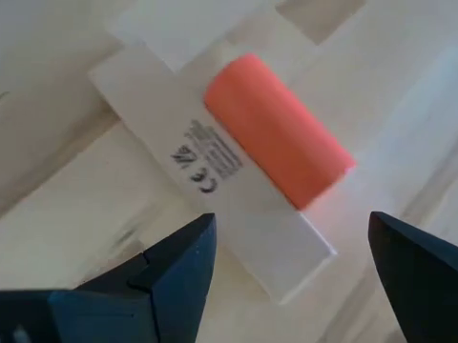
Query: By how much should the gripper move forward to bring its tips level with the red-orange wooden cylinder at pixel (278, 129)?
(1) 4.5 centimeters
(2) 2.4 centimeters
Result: (2) 2.4 centimeters
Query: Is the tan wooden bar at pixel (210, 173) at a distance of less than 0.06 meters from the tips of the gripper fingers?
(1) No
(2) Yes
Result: (2) Yes
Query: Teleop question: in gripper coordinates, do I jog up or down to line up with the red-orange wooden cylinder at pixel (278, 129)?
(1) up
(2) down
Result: (1) up
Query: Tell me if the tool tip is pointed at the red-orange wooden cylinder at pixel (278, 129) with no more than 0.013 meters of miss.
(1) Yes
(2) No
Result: (2) No
